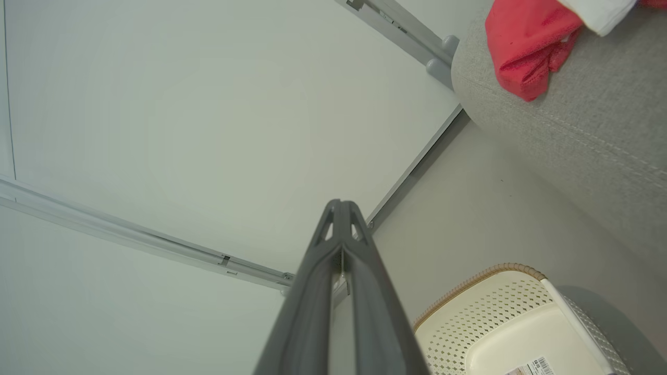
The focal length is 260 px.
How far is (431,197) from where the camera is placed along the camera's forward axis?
0.82 meters

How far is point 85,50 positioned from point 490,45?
916 millimetres

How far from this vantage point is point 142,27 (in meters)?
0.62

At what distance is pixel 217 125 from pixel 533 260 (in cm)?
85.4

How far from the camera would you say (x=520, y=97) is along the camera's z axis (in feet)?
0.79

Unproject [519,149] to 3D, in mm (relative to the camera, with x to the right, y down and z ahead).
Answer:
(221, -45, 297)

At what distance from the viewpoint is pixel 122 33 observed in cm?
62.2

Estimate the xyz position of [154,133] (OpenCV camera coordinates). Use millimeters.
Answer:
(-539, -163, 764)

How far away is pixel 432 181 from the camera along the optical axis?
85.0 centimetres

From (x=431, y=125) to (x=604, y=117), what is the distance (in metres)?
0.65

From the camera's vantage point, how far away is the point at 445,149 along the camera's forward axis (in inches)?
33.37

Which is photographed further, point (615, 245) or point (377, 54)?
point (377, 54)

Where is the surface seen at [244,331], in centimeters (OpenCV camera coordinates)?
(-28.2, 46.8, 81.9)

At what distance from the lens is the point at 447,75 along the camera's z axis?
2.312 feet

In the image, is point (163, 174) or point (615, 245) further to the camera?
point (163, 174)

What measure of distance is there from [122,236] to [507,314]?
3.623 feet

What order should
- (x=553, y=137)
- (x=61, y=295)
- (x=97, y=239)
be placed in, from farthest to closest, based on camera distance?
(x=97, y=239)
(x=61, y=295)
(x=553, y=137)

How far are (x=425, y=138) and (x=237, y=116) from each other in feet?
1.93

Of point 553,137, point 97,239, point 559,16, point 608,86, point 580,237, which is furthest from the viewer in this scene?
point 97,239

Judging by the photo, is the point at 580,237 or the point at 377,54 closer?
the point at 580,237

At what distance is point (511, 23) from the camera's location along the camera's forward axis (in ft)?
0.81

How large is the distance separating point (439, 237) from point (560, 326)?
0.35 m

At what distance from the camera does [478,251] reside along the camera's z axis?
0.60 m
